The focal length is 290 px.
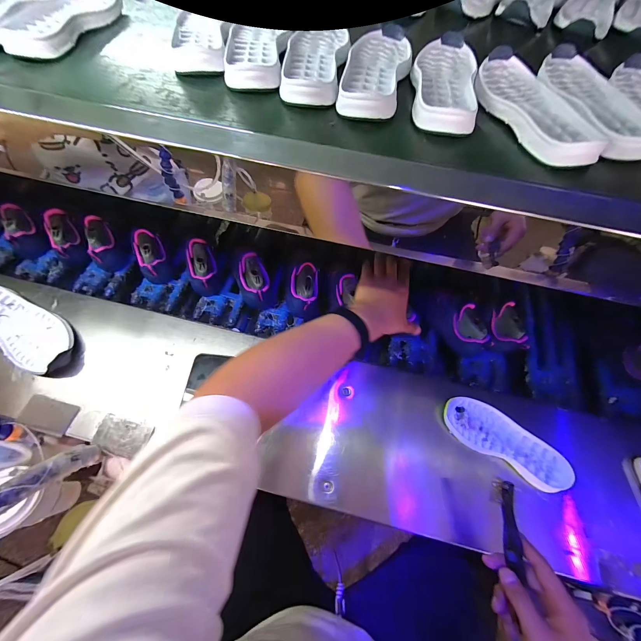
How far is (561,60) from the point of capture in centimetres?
38.7

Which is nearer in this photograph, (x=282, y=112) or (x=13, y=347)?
(x=282, y=112)

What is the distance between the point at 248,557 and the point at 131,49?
796 millimetres

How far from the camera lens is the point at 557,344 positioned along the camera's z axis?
0.62 m

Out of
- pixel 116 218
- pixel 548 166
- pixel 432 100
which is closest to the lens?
pixel 548 166

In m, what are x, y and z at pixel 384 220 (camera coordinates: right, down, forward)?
(0.180, -0.282, 0.815)

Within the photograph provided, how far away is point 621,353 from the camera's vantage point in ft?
1.83

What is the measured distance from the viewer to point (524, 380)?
23.13 inches

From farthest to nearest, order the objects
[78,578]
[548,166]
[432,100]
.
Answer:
1. [432,100]
2. [548,166]
3. [78,578]

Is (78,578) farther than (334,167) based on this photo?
No

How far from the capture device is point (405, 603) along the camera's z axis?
0.53 m

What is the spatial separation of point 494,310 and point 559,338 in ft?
0.62

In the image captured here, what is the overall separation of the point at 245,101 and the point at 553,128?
34.6 centimetres

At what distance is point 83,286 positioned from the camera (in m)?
0.65

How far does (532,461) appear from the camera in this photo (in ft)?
1.52

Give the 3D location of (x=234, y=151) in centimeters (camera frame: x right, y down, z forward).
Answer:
(-8.4, -16.5, 28.2)

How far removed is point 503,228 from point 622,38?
0.31 m

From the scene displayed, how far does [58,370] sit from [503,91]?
0.80 m

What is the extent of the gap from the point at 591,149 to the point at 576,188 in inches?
1.36

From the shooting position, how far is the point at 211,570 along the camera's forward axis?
6.49 inches

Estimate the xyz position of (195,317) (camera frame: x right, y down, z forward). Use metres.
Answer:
(-0.271, -0.005, 0.624)

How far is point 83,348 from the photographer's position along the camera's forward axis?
0.55m

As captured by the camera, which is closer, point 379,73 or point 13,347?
point 379,73
